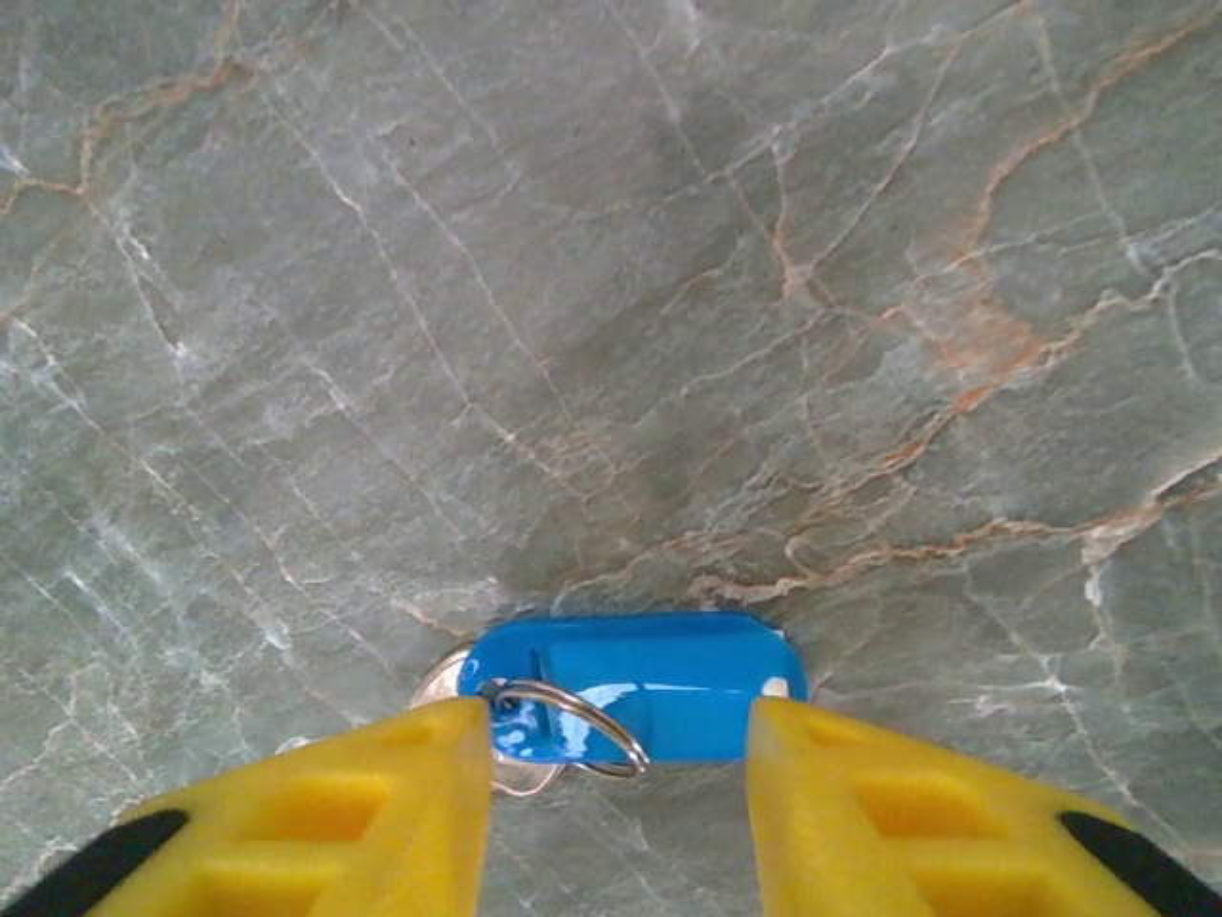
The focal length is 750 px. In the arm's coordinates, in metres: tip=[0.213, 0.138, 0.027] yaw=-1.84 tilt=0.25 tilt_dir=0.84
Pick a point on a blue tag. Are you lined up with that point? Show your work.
Blue tag: at (680, 677)
Spot straight below the gripper: (634, 692)
Offset right in the image ≈ 0.006 m
Offset up in the image ≈ 0.003 m
Image right, in the arm's axes = (cos(yaw), sin(yaw)) = (cos(-1.84), sin(-1.84)) = (-0.266, -0.964)
Image up, in the arm's axes = (-sin(yaw), cos(yaw)) = (0.964, -0.266)
Move = offset right × image right + offset up × image up = 0.006 × (-0.266, -0.964) + 0.003 × (0.964, -0.266) = (0.001, -0.007) m
Goal = tip + move = (0.213, 0.138) + (0.001, -0.007) = (0.214, 0.131) m
Length of the move = √(0.001² + (-0.007)²) = 0.007 m
Lined up (within 0.02 m)? 0.007 < 0.02, so yes
